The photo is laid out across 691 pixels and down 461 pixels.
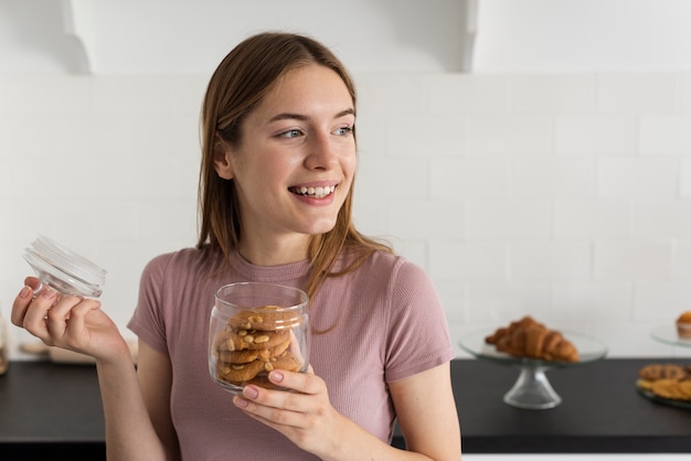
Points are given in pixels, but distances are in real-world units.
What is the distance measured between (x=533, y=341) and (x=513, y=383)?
22 centimetres

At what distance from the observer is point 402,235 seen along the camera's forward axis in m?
2.14

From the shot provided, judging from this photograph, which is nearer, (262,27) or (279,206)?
(279,206)

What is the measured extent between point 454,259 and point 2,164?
3.94 ft

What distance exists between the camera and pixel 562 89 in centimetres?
209

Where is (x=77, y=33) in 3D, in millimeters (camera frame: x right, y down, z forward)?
(-650, -479, 1983)

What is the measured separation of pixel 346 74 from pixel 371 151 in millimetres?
904

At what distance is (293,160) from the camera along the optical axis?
1.11 meters

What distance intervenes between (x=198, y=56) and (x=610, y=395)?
51.6 inches

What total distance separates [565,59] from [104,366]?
56.6 inches

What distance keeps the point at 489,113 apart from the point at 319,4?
0.51 m

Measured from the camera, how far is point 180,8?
6.72 feet

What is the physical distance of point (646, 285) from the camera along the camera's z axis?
2154 millimetres

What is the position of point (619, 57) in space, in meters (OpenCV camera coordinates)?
(0.70, -0.44, 2.07)

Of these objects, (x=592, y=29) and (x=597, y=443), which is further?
(x=592, y=29)

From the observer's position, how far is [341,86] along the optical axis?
117 cm

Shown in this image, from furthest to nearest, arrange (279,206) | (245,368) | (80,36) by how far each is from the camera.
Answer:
(80,36)
(279,206)
(245,368)

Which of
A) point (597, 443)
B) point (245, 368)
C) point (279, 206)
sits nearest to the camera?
point (245, 368)

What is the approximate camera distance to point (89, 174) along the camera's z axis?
212 centimetres

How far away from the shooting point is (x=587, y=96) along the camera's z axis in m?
2.08

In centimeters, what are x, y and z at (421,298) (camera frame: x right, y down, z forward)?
(11, 10, 118)

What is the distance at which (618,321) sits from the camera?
7.12 ft

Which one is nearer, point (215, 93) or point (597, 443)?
point (215, 93)
